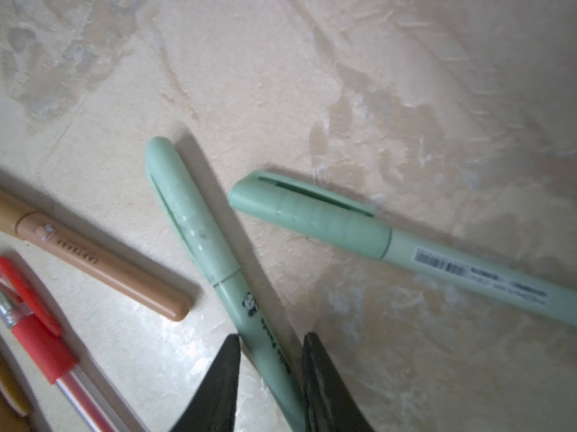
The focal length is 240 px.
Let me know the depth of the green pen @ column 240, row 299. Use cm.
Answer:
9.4 cm.
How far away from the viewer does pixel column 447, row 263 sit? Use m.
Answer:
0.089 m.
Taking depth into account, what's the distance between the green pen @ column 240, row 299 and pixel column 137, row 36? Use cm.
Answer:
11.6 cm.
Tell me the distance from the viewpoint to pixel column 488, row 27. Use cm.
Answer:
9.3 cm.
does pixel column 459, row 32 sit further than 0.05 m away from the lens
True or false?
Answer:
True.
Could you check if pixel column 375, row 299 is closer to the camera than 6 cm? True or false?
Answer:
False.
